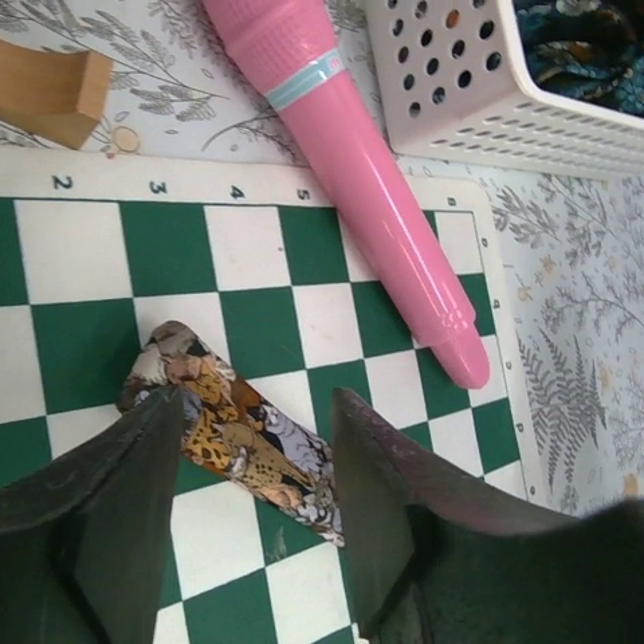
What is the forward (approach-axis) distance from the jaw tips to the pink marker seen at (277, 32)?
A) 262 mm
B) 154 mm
B)
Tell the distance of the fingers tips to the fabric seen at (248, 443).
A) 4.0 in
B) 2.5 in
B)
